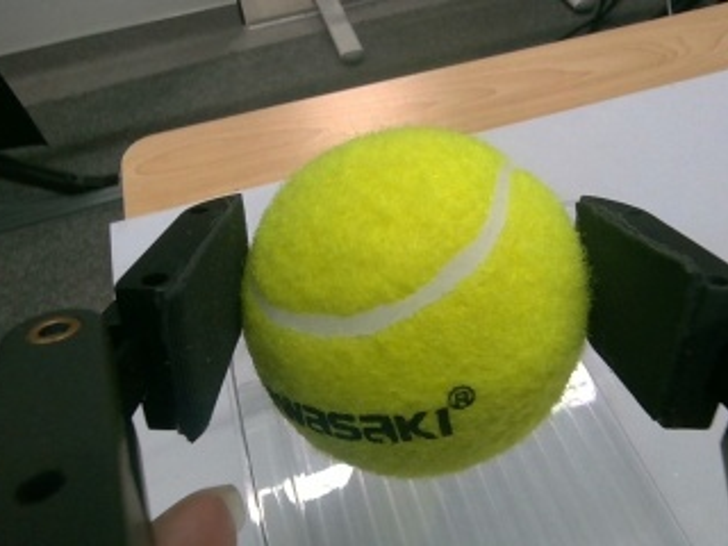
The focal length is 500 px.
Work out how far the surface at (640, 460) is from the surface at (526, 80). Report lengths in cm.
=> around 30.6 centimetres
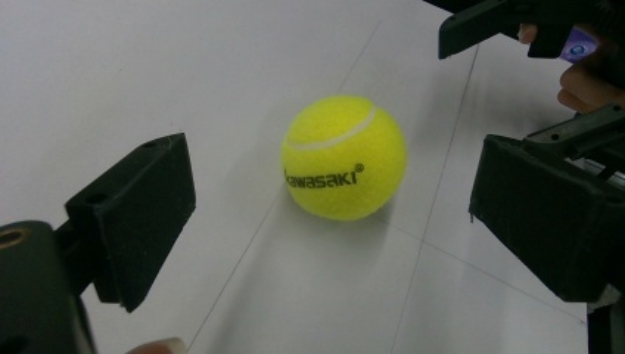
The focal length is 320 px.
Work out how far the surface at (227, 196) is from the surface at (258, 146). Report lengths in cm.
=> around 4.1 centimetres
